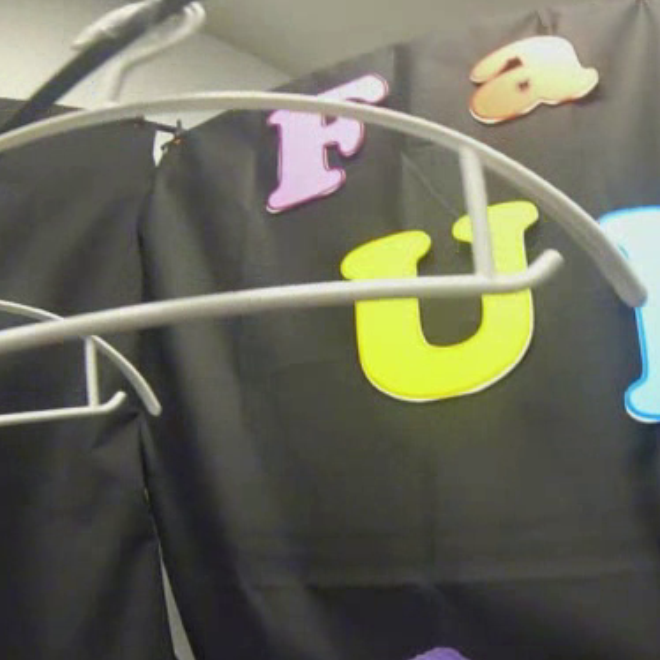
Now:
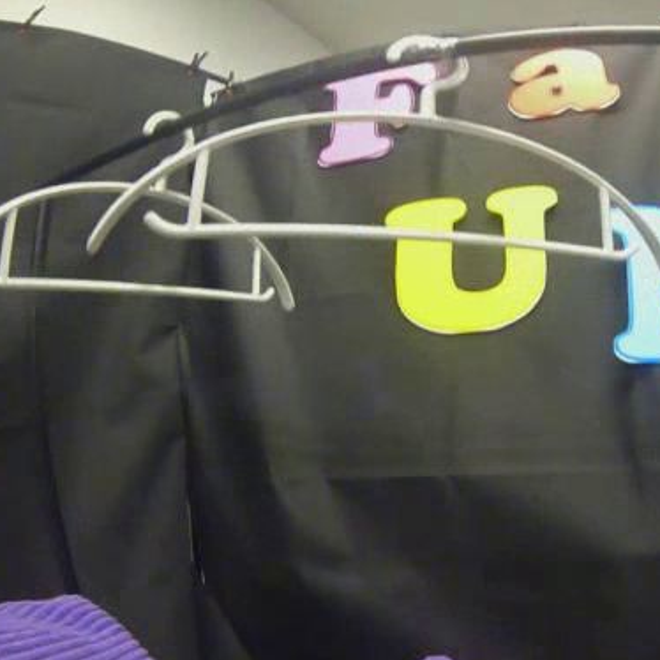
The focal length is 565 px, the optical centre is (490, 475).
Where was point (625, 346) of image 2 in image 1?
[639, 401]
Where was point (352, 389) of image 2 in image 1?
[318, 478]
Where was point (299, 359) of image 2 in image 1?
[260, 444]
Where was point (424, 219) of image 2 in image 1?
[383, 261]
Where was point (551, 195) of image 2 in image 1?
[529, 211]
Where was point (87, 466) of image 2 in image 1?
[51, 576]
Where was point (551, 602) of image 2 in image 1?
out of view
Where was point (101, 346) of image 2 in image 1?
[57, 441]
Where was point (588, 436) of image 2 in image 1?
[604, 524]
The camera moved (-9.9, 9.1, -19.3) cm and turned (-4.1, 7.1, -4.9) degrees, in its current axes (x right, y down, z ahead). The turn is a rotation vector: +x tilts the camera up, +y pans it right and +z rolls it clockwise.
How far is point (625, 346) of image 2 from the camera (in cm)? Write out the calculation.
Same point in image 1: (639, 401)
Lens distortion: too large to triangulate
Estimated depth ≈ 82.3 cm
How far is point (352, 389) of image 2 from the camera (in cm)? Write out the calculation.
Same point in image 1: (318, 478)
Lens distortion: too large to triangulate
Estimated depth ≈ 92.4 cm
